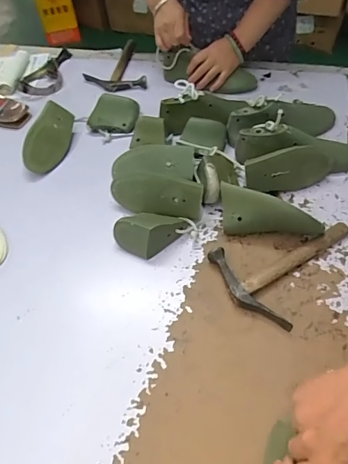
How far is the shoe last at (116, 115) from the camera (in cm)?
83.9
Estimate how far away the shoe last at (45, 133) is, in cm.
80.3
